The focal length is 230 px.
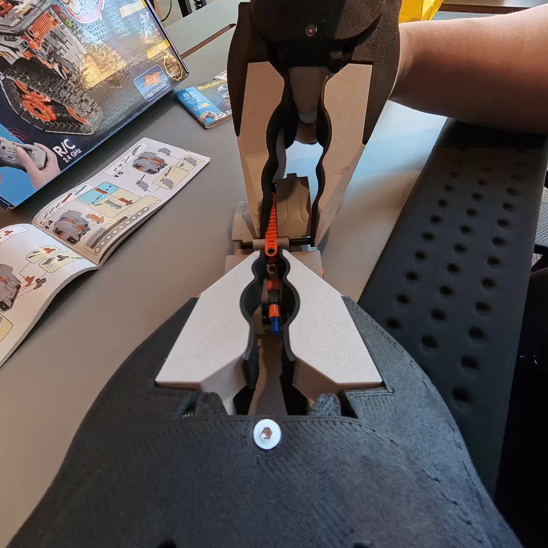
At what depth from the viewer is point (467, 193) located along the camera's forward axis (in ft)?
0.69

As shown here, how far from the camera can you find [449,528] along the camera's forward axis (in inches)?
1.51

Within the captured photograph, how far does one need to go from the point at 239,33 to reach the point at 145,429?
195 mm

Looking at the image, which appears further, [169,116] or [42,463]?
[169,116]

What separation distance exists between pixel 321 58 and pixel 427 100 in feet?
0.50

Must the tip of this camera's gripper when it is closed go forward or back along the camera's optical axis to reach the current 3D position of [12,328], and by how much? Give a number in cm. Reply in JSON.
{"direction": "forward", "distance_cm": 4.7}

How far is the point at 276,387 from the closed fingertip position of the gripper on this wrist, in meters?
0.10

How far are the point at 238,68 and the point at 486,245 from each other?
22.0 cm

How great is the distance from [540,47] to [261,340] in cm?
32.6

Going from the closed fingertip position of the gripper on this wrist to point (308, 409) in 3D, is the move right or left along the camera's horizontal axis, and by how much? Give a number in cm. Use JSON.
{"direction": "right", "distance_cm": 2.4}

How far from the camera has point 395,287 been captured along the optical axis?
0.17 metres

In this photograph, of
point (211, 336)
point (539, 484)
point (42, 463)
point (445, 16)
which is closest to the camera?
point (211, 336)

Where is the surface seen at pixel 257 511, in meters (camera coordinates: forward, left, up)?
(0.040, 0.003, -0.041)

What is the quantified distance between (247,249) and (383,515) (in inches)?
5.66

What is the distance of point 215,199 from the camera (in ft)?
0.87

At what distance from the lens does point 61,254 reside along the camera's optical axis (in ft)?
0.76

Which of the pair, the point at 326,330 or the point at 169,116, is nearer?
the point at 326,330

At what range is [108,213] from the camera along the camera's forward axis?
0.841 feet

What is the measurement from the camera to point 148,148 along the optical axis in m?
0.32

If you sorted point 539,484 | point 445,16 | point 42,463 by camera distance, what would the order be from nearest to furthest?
1. point 539,484
2. point 42,463
3. point 445,16

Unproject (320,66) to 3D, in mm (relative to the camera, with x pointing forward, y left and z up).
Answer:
(142, -29, 129)

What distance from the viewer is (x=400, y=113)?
1.023ft

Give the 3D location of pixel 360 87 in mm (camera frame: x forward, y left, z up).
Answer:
(128, -48, 104)

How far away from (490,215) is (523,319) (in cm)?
8.8

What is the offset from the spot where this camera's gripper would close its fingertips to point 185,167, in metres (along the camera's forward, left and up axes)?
(0.142, 0.112, 0.122)

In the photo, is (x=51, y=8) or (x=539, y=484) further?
(x=51, y=8)

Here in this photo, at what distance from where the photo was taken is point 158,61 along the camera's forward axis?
0.34 m
